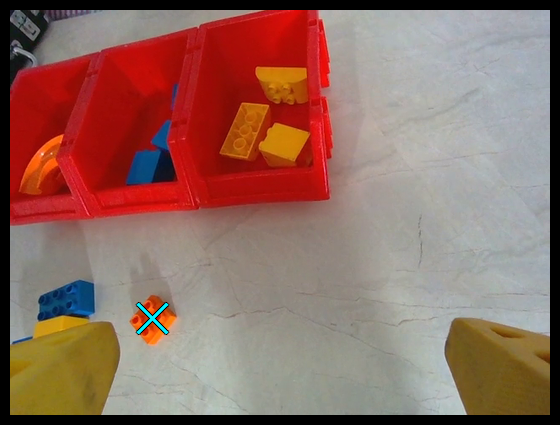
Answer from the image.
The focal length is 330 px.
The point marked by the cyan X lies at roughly 29.6 centimetres from the camera.
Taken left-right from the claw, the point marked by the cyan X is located 11.3 centimetres to the left.
